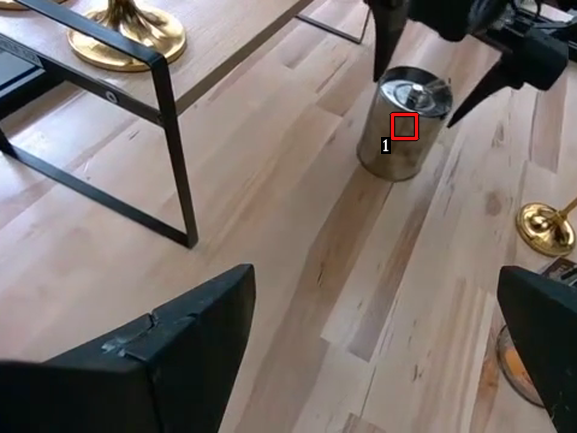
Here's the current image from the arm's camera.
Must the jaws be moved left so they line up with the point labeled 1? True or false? False.
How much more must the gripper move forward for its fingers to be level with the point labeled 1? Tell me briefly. That'd be 28.2 cm.
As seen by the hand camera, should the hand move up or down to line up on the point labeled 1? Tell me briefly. I'd say up.
